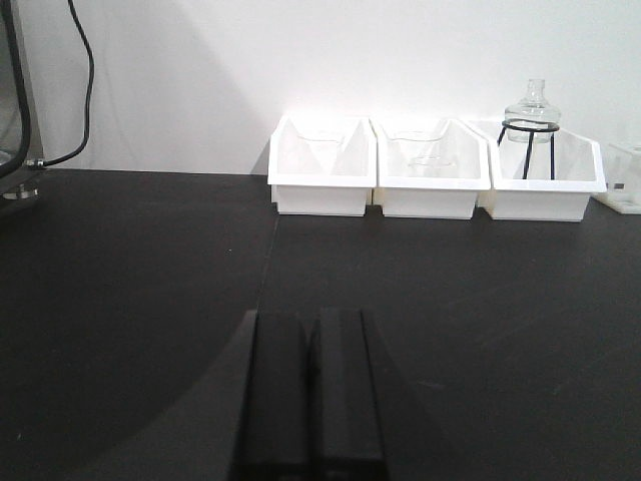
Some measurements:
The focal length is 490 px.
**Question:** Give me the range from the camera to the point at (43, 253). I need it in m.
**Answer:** about 0.584 meters

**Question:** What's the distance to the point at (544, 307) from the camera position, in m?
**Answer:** about 0.495 meters

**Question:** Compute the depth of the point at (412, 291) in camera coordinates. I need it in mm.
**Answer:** about 521 millimeters

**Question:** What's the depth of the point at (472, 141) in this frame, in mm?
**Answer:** about 732 millimeters

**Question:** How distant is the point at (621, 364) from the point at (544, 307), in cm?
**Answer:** about 9.2 centimeters

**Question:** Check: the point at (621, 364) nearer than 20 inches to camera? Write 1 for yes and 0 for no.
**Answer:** 1

